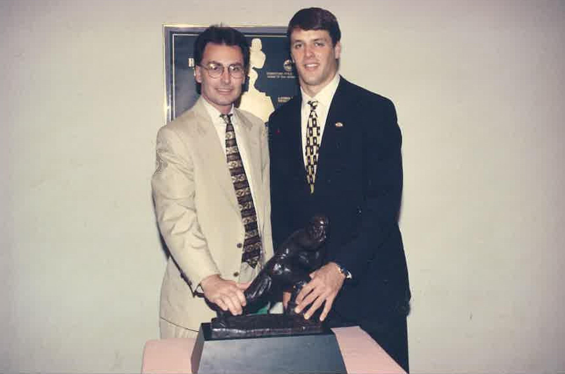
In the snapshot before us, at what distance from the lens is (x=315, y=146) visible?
8.71 feet

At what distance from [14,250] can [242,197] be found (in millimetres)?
1694

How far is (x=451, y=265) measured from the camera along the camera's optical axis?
3.86 metres

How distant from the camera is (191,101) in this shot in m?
3.61

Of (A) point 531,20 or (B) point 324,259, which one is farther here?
(A) point 531,20

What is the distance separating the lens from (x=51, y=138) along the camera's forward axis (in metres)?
3.54

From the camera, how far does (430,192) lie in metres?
3.82

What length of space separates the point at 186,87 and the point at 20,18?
1.02 meters

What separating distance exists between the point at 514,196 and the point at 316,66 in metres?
1.90

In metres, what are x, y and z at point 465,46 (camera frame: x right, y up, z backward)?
(1.14, 0.88, -3.79)

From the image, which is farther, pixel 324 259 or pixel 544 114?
pixel 544 114

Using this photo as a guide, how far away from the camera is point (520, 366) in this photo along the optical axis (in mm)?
3967

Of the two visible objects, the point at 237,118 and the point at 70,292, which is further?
the point at 70,292

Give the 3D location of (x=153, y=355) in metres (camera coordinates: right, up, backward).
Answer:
(-0.47, -0.61, -2.19)

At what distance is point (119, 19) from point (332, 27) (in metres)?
1.48

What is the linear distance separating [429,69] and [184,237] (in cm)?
208

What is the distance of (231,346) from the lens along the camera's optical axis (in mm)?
1999

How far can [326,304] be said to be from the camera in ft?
7.36

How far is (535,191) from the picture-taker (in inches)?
153

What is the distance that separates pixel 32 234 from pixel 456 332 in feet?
8.81

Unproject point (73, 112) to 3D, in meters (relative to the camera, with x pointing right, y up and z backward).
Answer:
(-1.22, 0.44, -3.55)
